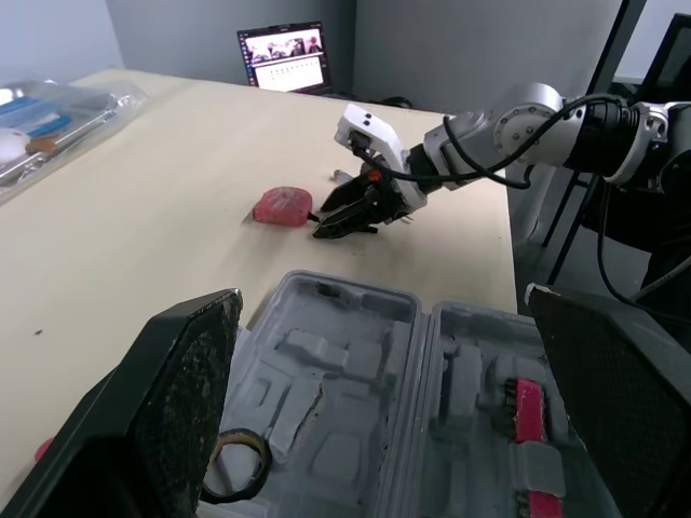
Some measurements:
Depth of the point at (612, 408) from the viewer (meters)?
0.072
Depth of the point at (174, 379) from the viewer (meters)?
0.066
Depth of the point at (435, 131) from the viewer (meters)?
0.395
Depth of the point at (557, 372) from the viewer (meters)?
0.092
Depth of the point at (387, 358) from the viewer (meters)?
0.304
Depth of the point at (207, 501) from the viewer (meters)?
0.227
